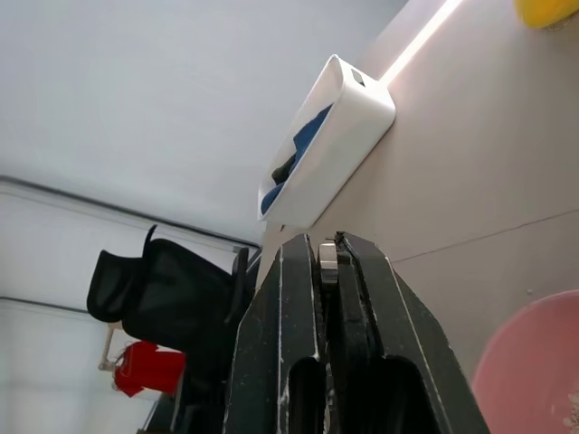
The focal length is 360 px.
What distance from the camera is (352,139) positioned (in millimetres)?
472

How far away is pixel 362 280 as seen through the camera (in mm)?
71

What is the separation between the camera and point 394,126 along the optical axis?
468mm

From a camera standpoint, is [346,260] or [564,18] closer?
[346,260]

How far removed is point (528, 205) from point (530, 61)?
137 mm

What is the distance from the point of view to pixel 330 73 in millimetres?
507

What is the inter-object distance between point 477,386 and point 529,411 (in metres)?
0.025

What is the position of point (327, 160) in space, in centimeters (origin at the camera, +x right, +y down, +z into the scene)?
(5.8, -7.8, 49.2)

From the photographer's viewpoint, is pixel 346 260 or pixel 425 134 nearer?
pixel 346 260

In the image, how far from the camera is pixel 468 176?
327mm

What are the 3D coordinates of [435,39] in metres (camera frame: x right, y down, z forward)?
(0.188, -0.223, 0.444)

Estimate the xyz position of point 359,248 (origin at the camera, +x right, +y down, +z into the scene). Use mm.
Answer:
(17, 7, 82)

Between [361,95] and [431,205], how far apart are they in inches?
6.50

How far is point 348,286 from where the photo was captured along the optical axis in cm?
7.0

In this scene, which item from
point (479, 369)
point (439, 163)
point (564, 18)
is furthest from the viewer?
point (439, 163)

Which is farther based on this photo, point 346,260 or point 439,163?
point 439,163

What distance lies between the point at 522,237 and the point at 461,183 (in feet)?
0.277

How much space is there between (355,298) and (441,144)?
353 mm

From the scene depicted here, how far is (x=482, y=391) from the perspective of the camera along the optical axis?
0.198 metres

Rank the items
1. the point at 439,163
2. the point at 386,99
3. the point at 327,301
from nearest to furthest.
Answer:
the point at 327,301
the point at 439,163
the point at 386,99

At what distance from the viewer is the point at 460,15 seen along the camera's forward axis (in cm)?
41.5

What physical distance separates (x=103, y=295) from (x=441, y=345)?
4.341 feet

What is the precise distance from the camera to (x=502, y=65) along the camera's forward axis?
0.332 m
